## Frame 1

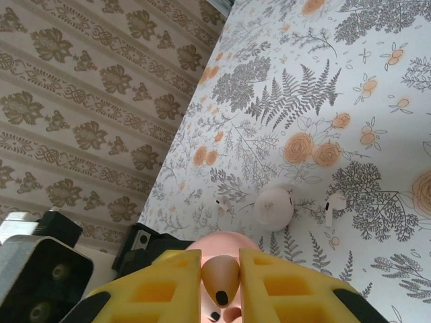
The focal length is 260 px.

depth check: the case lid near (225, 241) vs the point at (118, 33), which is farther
point at (118, 33)

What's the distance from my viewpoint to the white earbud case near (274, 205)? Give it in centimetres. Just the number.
28.5

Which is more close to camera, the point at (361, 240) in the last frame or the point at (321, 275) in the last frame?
point at (321, 275) in the last frame

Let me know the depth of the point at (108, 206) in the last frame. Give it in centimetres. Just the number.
63.9

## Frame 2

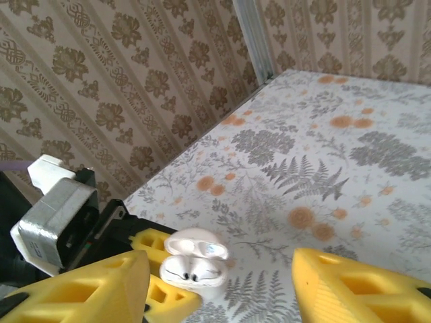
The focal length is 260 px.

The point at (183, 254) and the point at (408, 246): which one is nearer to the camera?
point at (183, 254)

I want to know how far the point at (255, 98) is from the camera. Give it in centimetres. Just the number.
72.9

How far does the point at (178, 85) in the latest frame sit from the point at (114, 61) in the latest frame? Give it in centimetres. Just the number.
17.0

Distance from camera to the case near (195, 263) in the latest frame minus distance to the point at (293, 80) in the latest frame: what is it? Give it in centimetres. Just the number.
-53.9

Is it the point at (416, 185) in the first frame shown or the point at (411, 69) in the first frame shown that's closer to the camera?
point at (416, 185) in the first frame shown

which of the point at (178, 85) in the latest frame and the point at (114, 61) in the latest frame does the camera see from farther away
point at (178, 85) in the latest frame

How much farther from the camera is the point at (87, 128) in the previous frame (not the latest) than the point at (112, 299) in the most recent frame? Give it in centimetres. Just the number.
52.3

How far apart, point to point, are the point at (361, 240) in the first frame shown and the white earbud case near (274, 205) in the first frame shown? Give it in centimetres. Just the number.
8.9

